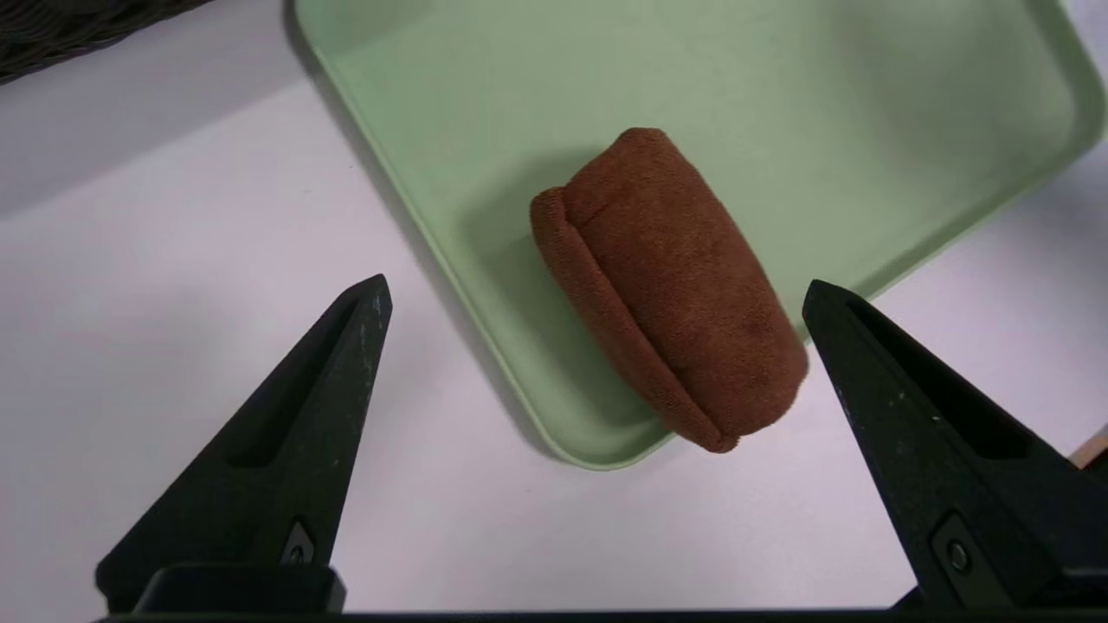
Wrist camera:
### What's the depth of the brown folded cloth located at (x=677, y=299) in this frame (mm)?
208

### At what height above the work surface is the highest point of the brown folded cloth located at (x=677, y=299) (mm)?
64

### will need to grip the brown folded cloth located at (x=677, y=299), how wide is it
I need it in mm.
72

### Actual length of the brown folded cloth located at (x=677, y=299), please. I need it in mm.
120

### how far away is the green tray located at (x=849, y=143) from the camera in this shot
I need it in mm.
300

